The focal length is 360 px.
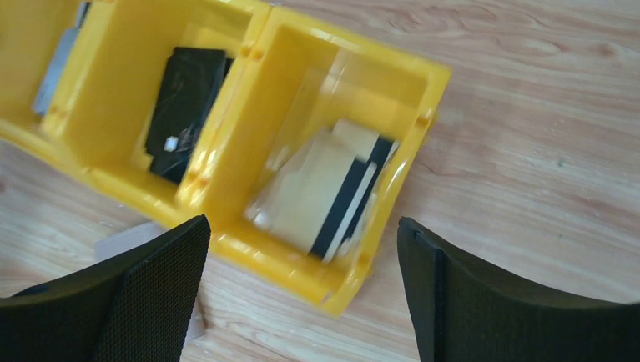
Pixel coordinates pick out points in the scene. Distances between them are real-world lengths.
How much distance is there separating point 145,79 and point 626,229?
1.240 feet

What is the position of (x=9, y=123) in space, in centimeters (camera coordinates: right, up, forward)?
(-26.1, 4.8, 29.6)

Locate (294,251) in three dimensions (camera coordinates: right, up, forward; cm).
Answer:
(-1.8, -5.1, 26.1)

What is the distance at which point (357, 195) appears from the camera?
0.860 ft

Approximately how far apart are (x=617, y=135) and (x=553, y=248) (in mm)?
93

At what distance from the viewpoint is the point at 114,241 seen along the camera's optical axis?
0.317 meters

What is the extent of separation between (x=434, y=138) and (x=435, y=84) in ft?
0.257

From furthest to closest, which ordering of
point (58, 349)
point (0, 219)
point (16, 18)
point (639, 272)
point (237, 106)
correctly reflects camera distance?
point (0, 219) > point (16, 18) > point (639, 272) > point (237, 106) > point (58, 349)

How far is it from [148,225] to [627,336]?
0.333 meters

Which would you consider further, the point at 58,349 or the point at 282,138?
the point at 282,138

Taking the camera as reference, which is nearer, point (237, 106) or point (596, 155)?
point (237, 106)

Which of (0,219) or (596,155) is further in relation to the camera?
(0,219)

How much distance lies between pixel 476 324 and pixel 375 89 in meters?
0.218

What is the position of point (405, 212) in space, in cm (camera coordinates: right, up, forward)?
(6.7, -2.4, 28.3)

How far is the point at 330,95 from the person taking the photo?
0.287 metres

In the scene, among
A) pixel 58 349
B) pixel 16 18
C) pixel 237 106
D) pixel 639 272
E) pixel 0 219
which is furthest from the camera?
pixel 0 219

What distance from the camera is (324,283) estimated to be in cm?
23.1

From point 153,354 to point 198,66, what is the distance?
9.58 inches

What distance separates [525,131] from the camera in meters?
0.269

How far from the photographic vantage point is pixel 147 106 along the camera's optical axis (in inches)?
11.78

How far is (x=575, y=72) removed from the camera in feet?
0.867

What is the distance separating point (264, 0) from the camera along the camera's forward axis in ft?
1.021

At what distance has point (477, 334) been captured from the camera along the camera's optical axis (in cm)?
7.7
